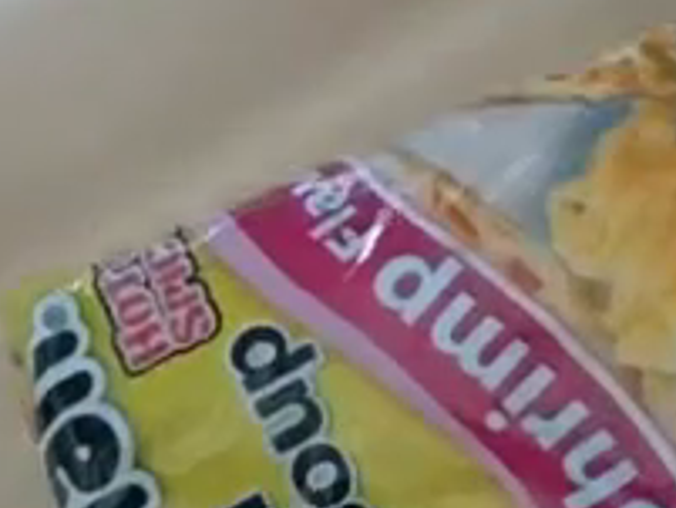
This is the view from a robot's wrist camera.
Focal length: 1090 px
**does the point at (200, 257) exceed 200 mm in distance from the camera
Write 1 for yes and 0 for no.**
0

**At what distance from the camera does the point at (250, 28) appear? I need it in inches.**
6.6

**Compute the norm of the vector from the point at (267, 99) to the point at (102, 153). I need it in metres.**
0.025

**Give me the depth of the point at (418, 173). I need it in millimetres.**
136

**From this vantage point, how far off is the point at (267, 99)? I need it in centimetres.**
16.1

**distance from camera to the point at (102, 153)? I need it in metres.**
0.160

